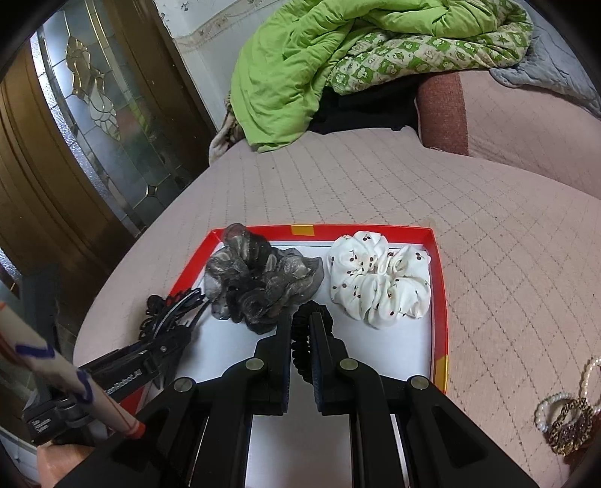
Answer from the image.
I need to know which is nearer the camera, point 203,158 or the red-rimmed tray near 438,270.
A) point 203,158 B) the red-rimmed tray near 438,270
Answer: B
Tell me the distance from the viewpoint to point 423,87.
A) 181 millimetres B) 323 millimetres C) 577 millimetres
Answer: B
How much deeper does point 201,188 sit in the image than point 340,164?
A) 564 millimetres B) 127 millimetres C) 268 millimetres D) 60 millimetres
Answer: B
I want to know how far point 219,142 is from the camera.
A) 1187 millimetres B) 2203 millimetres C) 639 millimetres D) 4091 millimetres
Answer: C
